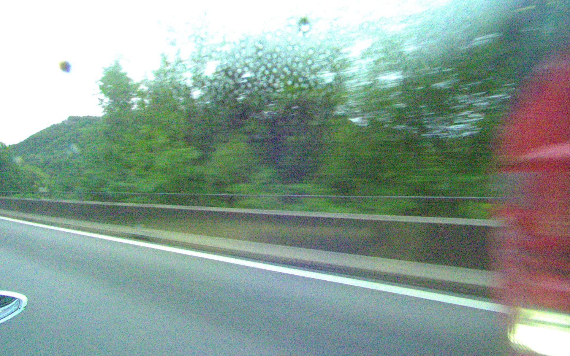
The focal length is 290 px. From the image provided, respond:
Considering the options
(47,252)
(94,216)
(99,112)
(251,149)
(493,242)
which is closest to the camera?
(493,242)

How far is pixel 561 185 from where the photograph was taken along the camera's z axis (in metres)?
2.52

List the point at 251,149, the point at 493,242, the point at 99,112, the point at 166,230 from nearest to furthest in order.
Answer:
1. the point at 493,242
2. the point at 166,230
3. the point at 251,149
4. the point at 99,112

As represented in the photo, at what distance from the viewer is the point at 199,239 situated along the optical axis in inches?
299

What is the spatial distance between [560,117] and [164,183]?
18.0 m

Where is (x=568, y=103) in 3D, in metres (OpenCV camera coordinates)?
(2.37, -0.64, 2.44)

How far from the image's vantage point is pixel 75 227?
428 inches

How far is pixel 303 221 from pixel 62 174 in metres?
32.3

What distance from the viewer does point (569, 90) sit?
2.79m

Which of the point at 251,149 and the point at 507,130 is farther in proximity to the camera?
the point at 251,149

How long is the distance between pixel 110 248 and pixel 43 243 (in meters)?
2.27

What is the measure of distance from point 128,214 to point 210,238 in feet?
13.9

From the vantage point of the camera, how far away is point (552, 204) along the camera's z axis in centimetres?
281

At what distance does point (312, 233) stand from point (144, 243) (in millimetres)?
4763

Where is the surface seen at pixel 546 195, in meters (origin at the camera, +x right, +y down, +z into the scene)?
(2.72, 0.12, 3.03)

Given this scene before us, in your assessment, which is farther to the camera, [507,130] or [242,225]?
[507,130]

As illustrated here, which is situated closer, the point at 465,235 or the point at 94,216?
the point at 465,235

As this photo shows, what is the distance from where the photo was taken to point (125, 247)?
7.39 meters

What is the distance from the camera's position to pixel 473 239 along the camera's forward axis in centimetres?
468

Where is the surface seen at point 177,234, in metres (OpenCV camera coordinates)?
(-3.09, 1.41, 8.36)

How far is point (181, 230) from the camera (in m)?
8.58

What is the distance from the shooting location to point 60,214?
44.0 ft

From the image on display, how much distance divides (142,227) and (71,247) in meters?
2.44
